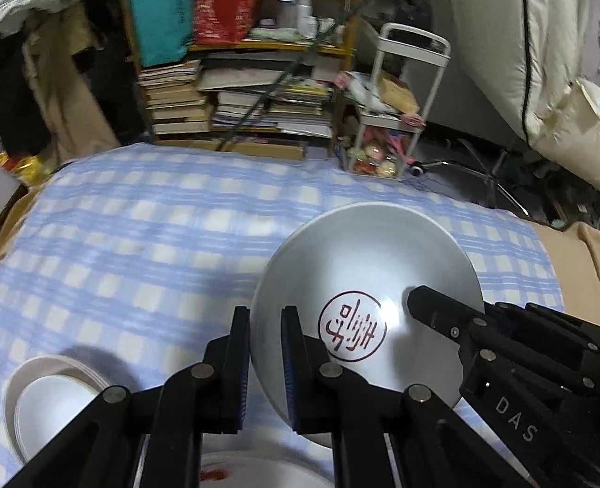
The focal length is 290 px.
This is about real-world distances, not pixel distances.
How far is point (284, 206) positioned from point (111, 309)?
9.05 inches

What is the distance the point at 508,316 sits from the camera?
4.74 inches

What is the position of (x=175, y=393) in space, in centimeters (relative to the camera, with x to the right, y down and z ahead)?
(-3.2, 4.0, 6.4)

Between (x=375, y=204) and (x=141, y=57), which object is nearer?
(x=375, y=204)

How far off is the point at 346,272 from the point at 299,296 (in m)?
0.03

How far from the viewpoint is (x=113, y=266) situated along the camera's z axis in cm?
27.3

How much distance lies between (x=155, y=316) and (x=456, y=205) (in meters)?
0.44

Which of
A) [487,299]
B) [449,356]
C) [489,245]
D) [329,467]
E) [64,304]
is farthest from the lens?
[489,245]

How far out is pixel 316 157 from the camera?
1038 mm

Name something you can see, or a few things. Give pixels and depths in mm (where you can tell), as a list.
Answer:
- tan blanket (588, 264)
- small white trolley (392, 106): 711 mm
- blue checked cloth (159, 246): 298 mm
- red stain (213, 475): 169 mm

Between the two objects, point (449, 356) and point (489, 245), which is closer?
point (449, 356)

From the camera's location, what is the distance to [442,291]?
14.6 centimetres

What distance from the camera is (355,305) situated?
0.16m

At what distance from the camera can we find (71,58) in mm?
527

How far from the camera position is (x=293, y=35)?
0.69 m

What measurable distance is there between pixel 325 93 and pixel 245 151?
36.0cm

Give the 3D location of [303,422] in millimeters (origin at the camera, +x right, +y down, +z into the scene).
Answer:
(2, 48, 66)

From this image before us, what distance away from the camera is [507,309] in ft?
0.40
